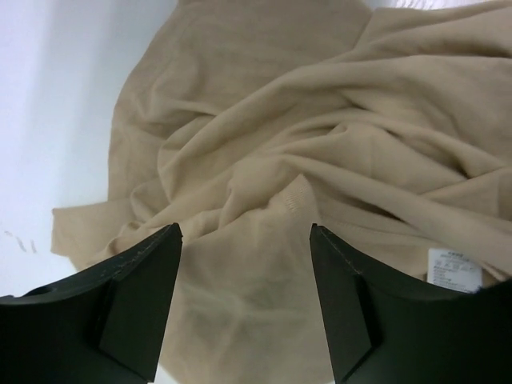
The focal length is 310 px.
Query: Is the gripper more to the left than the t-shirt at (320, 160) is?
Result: Yep.
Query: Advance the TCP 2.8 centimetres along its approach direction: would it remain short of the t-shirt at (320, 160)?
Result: Yep.
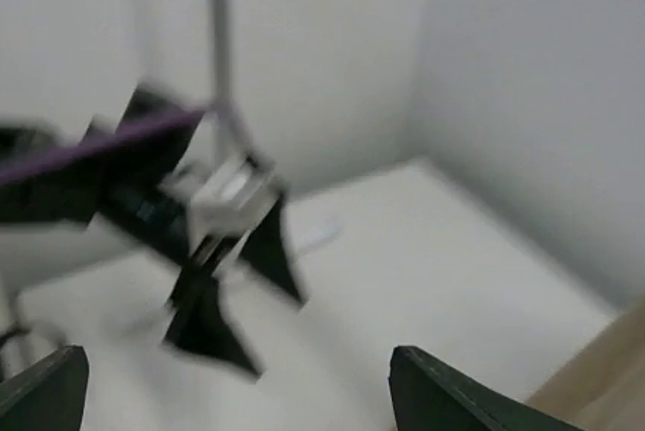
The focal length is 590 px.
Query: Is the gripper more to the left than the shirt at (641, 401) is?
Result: Yep.
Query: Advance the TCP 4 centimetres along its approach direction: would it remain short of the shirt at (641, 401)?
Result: Yep.
